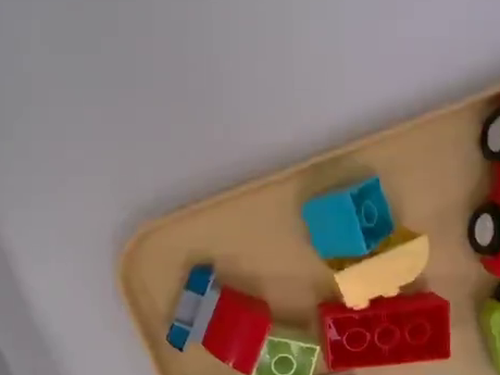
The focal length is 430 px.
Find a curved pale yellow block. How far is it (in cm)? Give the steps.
Location: (395, 264)
Edge pixels: (339, 289), (427, 247)
Apparent size = sqrt((427 - 339)^2 + (289 - 247)^2) = 98 px
True size ≈ 4.8 cm
Depth = focal length * true size / apparent size = 430 * 4.8 / 98 = 21.1 cm
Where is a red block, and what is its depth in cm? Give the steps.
Location: (404, 327)
Edge pixels: (322, 337), (449, 324)
Apparent size = sqrt((449 - 322)^2 + (337 - 324)^2) = 128 px
True size ≈ 6.9 cm
Depth = focal length * true size / apparent size = 430 * 6.9 / 128 = 23.2 cm
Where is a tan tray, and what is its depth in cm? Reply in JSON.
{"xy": [247, 229], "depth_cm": 24.3}
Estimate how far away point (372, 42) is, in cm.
22.2
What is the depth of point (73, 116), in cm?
23.7
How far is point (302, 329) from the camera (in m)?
0.253
